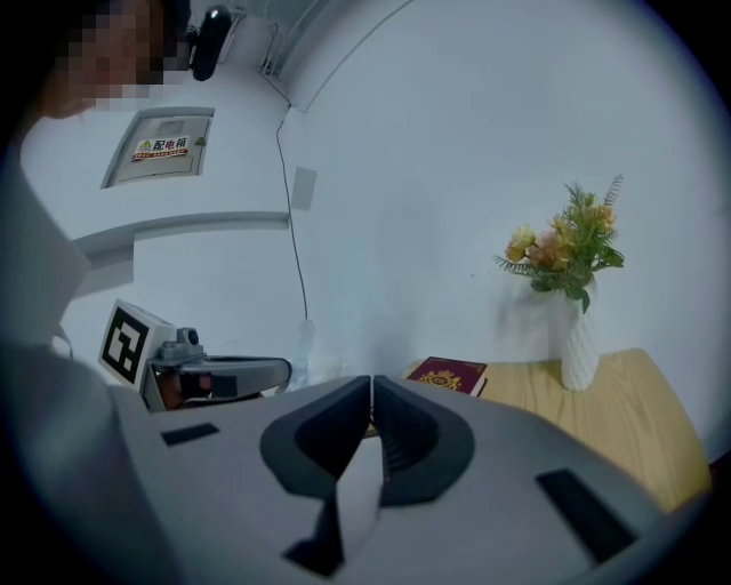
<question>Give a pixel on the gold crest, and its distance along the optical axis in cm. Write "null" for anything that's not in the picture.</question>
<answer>x=449, y=375, 33 centimetres</answer>
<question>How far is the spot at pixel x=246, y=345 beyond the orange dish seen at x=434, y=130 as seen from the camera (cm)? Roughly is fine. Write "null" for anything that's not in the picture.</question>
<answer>null</answer>
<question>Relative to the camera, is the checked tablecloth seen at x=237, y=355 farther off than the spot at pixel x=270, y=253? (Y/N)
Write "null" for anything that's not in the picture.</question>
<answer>null</answer>
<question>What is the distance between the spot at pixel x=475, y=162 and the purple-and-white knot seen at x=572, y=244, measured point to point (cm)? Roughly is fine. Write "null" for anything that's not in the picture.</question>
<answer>null</answer>
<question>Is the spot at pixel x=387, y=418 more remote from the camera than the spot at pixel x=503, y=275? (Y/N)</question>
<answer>N</answer>
